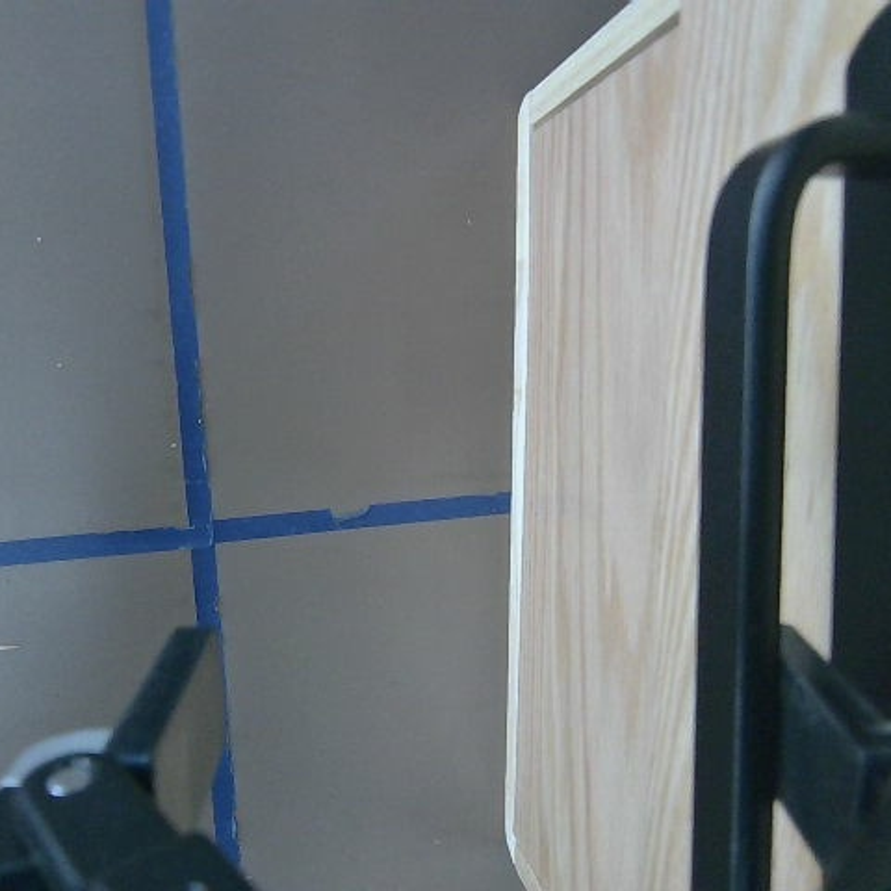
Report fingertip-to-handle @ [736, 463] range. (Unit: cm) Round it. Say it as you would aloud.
Six centimetres

